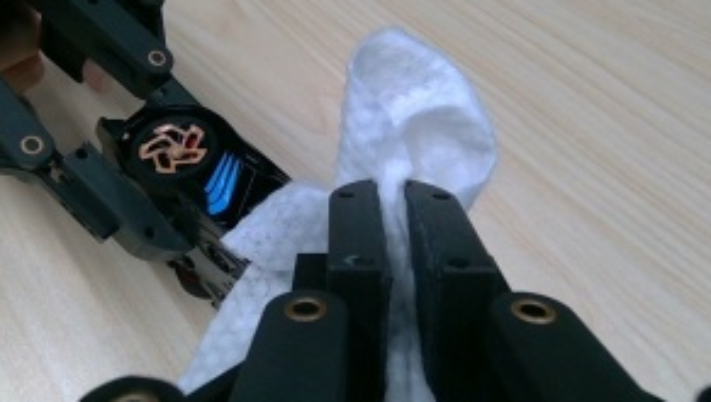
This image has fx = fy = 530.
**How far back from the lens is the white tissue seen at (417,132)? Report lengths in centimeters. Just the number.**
14.7

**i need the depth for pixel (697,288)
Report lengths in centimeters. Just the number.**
19.2

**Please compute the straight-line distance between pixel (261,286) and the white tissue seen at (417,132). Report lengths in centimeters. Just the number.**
6.1

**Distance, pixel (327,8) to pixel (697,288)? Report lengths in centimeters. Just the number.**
20.6

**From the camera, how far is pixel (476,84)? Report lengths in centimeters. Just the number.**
24.7

